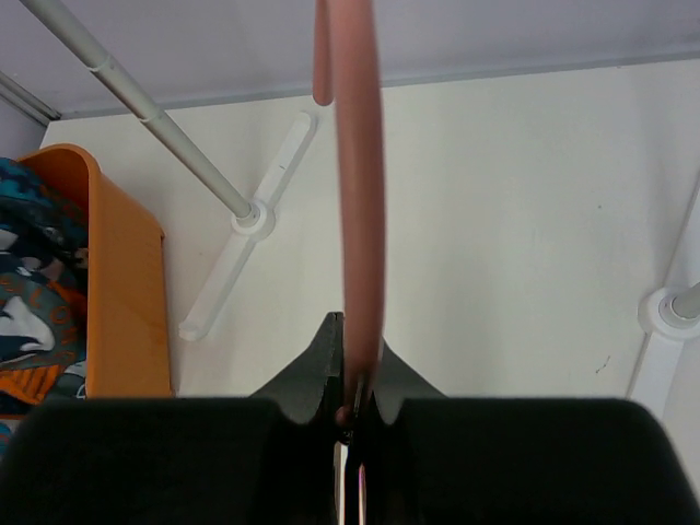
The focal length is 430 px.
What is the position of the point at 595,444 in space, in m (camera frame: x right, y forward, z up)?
(0.018, 0.032, -0.013)

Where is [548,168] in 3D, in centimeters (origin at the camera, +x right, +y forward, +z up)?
(25.1, 55.0, 12.7)

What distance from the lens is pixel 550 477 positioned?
0.030 m

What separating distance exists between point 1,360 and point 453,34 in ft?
2.215

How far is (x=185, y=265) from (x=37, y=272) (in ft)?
0.596

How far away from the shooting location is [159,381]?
53.1 centimetres

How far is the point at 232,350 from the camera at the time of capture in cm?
56.6

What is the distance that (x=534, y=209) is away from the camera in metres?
0.536

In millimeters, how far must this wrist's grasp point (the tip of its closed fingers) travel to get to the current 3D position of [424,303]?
390

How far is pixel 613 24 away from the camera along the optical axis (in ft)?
1.805

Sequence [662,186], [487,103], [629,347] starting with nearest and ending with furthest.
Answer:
[629,347], [662,186], [487,103]

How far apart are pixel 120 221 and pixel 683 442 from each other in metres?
0.673

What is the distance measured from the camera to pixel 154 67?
696 millimetres

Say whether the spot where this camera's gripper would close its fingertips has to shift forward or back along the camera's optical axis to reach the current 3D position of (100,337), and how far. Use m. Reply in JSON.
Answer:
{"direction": "forward", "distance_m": 0.285}

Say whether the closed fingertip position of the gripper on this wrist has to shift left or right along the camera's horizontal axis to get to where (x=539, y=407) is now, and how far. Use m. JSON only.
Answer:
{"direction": "right", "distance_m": 0.016}

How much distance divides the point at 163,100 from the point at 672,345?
0.843 metres

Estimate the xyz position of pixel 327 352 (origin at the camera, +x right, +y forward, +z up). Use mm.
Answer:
(-7, 104, -21)

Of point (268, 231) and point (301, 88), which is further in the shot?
point (301, 88)

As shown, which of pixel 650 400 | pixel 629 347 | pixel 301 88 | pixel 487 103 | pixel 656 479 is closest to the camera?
pixel 656 479

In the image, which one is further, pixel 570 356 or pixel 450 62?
pixel 450 62

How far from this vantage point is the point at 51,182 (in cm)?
58.2

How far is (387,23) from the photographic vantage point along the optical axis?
57.8cm

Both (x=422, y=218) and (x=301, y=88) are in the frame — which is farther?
(x=301, y=88)

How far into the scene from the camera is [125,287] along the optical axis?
506 mm

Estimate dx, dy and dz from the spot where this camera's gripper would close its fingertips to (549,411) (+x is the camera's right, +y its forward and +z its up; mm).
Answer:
(17, -116, 8)

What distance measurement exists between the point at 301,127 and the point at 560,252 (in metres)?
0.403

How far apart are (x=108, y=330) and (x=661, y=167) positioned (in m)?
0.666
